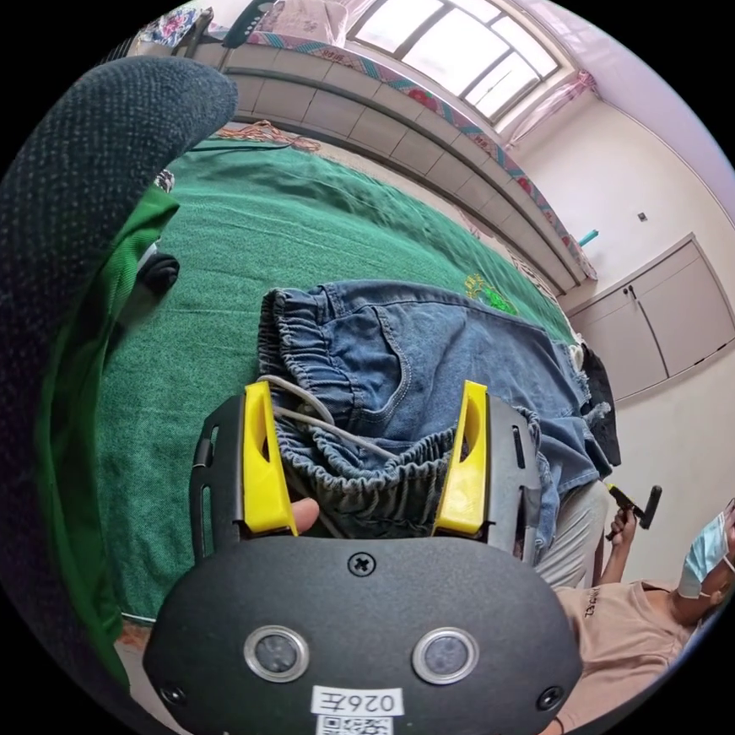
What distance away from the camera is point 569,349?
1.034 m

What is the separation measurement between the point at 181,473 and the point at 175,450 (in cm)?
2.5

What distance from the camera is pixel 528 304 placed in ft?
3.029

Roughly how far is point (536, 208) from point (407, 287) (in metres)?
2.225

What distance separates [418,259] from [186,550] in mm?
681

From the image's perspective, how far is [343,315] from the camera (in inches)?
13.78

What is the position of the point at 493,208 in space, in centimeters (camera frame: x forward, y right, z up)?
(159.7, 105.6, 136.8)

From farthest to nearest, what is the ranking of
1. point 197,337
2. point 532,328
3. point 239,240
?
point 532,328, point 239,240, point 197,337

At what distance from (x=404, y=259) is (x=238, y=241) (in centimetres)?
35.6

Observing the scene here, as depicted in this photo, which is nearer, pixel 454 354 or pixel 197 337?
pixel 197 337

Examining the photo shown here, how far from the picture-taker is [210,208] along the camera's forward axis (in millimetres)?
327

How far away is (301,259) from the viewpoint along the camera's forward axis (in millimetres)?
371

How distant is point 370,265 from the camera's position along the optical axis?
44.7 cm

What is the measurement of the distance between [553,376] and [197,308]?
104.4cm

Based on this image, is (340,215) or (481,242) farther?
(481,242)

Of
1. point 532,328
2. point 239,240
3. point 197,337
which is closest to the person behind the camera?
point 197,337

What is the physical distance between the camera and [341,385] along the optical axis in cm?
25.8

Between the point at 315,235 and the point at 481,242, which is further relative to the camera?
the point at 481,242

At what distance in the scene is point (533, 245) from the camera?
6.482ft

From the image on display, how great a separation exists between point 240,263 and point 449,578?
1.328ft

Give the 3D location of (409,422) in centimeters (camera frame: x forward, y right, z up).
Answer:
(30.5, 5.6, -7.2)

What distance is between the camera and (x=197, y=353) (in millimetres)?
240

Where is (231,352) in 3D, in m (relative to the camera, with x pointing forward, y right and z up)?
(0.261, -0.164, 0.020)
